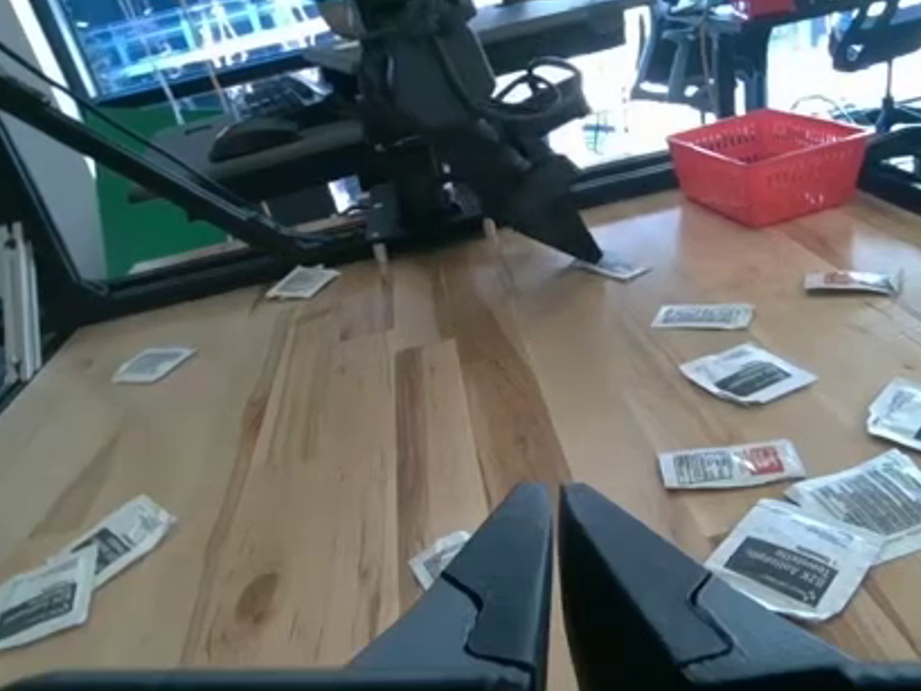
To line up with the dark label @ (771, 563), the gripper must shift right.
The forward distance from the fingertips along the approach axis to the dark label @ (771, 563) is 146 millimeters.
